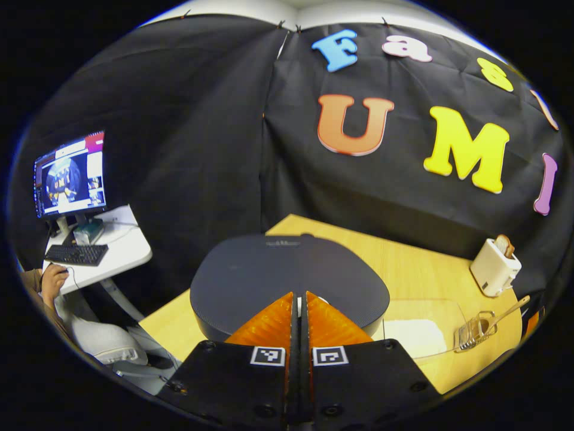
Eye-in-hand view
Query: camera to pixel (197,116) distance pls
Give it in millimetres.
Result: 649 millimetres
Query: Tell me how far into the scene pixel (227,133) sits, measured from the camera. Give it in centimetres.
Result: 75.6 centimetres
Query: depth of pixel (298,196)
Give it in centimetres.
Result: 84.7 centimetres
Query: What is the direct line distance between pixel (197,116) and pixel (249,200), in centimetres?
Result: 54.1 centimetres
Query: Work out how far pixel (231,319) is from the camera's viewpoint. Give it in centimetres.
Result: 14.2 centimetres
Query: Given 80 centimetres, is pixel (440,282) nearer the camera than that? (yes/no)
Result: Yes
